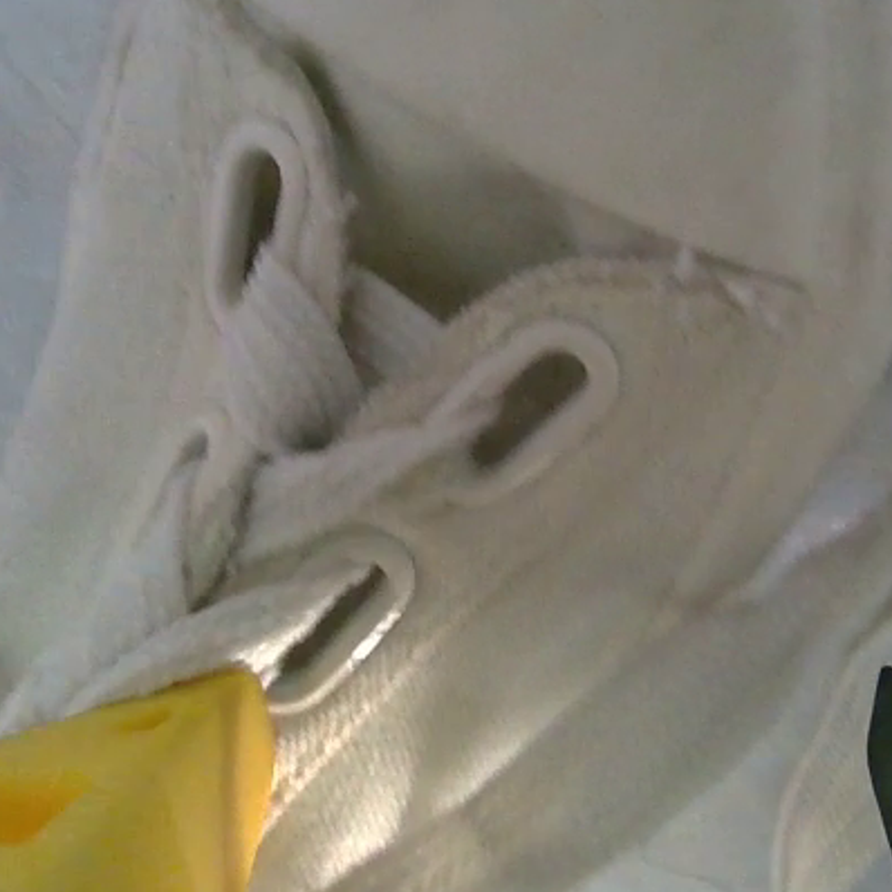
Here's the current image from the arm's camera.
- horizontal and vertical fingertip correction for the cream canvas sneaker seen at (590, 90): 0.3 cm to the right, 5.6 cm up.
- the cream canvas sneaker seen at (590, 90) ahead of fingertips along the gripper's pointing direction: 5.6 cm.
